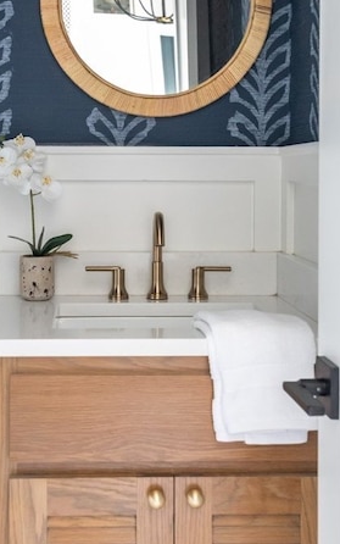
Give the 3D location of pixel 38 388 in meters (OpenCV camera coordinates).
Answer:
(-0.24, 0.21, 1.87)

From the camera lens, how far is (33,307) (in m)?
2.33

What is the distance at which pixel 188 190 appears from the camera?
8.30ft

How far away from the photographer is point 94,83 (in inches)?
97.4

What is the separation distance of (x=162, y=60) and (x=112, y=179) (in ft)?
1.05

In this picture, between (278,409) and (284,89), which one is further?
(284,89)

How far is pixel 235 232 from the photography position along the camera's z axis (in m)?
2.55

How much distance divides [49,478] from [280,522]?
1.42 ft

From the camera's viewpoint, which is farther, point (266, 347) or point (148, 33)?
point (148, 33)

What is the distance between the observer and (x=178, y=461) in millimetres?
1909

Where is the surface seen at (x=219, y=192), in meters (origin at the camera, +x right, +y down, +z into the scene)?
(0.12, -0.20, 2.54)

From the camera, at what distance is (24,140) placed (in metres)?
2.37

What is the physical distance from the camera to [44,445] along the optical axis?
1.88 metres

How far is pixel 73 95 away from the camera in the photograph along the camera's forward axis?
8.19 ft

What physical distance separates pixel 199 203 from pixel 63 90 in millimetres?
438

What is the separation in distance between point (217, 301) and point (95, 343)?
0.72 m

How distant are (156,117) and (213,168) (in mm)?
192

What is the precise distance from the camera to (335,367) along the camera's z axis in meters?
1.17

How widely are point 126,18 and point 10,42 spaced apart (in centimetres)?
29

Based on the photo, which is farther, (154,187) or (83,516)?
(154,187)

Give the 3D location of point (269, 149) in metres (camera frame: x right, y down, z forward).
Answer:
(0.25, -0.30, 2.51)
